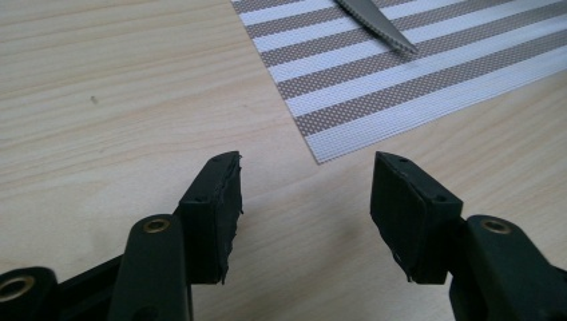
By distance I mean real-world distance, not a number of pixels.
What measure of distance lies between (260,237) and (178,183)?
0.131ft

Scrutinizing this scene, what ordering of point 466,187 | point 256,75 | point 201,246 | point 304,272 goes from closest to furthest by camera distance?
point 201,246
point 304,272
point 466,187
point 256,75

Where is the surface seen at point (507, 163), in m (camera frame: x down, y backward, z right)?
(0.001, -0.134, 0.104)

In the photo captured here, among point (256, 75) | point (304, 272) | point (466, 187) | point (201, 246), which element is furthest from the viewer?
point (256, 75)

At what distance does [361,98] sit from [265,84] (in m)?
0.049

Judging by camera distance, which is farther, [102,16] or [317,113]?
[102,16]

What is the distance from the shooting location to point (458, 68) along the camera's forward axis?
161 millimetres

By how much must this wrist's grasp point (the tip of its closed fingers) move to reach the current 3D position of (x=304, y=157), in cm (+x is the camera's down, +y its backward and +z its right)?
(-0.9, -1.5, -0.1)

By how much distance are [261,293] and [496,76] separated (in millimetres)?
168

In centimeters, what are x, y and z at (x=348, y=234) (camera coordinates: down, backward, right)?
(2.9, -11.3, 2.5)

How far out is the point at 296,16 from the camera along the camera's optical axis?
172 millimetres

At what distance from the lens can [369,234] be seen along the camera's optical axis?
0.114 m

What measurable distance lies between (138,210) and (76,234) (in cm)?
2.2

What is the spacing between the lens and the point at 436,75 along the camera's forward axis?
0.517ft

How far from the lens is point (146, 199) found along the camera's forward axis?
0.114m

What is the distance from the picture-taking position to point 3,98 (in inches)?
5.17

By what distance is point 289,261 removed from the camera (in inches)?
4.21

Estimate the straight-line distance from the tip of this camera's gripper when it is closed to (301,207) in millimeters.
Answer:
12

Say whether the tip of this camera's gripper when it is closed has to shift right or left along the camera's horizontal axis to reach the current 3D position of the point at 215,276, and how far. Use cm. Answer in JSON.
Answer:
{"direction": "left", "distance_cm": 2.7}

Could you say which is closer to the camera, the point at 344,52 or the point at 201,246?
the point at 201,246

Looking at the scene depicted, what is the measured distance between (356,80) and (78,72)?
13.9 cm

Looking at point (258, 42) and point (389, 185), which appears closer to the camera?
point (389, 185)

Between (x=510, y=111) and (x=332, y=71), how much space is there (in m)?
0.094

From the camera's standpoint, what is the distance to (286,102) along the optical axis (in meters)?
0.141

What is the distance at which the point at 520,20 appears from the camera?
0.187 m

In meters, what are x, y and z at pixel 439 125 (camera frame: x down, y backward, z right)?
(-0.018, -0.142, 0.076)

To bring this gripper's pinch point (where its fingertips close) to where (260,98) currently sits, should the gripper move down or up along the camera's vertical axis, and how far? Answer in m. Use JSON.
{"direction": "up", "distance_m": 0.038}
